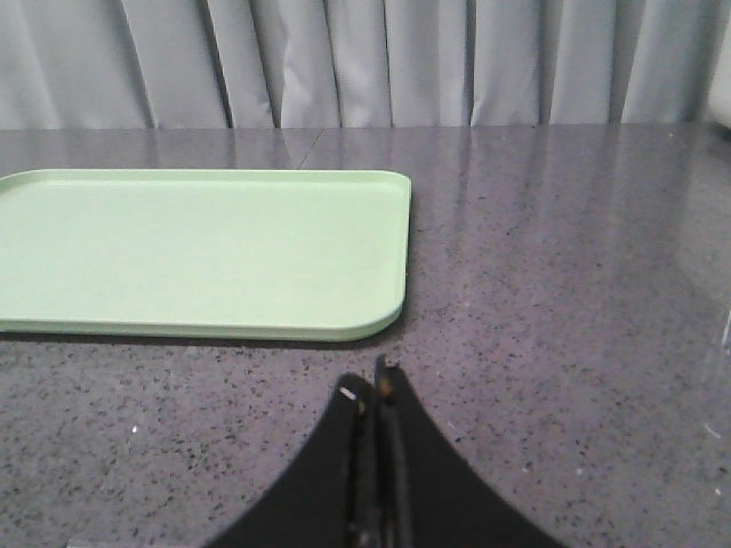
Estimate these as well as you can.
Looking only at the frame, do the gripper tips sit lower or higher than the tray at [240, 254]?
Lower
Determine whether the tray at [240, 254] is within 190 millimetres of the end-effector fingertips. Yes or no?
No
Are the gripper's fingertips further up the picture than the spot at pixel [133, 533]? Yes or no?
Yes
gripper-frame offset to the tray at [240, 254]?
Left by 89 millimetres, down by 61 millimetres, forward by 266 millimetres
